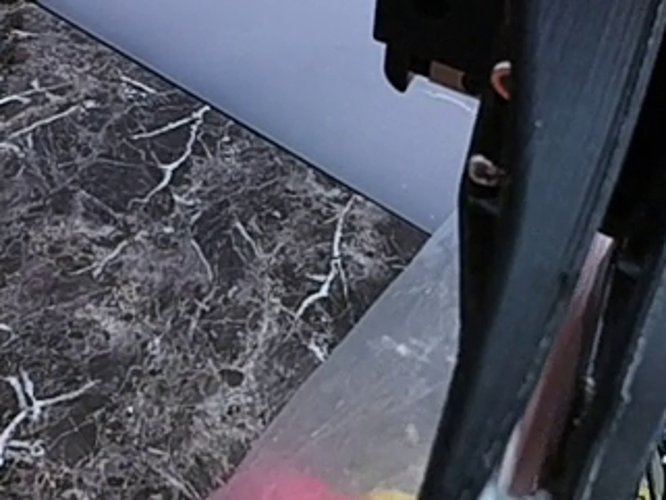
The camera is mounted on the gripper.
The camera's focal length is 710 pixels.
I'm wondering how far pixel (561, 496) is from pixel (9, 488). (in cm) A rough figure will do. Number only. 35
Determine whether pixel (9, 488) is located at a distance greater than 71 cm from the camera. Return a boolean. False
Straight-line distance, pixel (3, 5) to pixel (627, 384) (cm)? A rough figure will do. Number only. 77
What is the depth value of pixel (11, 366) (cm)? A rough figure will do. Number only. 40
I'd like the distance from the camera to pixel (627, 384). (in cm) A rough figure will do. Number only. 7
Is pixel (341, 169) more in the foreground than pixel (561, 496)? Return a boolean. False
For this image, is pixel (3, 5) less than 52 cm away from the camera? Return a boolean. False
